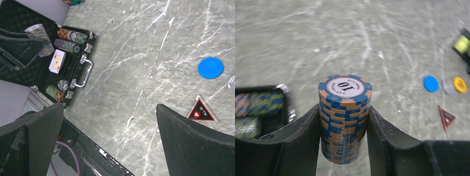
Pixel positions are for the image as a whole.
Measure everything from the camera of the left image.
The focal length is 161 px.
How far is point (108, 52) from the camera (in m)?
0.552
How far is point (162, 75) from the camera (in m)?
0.426
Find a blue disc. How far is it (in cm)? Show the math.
Location: (211, 68)
Edges: (210, 57), (210, 79)
Size in the image = 79 - 57 = 22 px
Real size ≈ 5.1 cm
Depth = focal length · real size / size in the image = 161 · 5.1 / 22 = 37.3 cm
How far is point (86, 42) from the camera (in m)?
0.564
